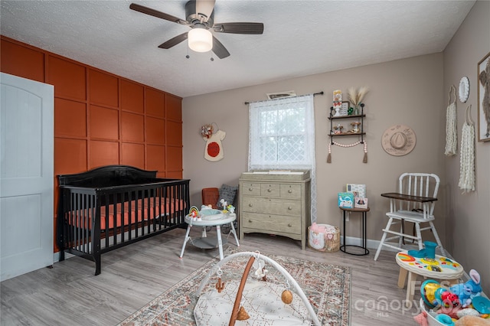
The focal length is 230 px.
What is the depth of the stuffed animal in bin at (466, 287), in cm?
140.8
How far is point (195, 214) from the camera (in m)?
2.78
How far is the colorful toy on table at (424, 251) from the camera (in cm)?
188.6
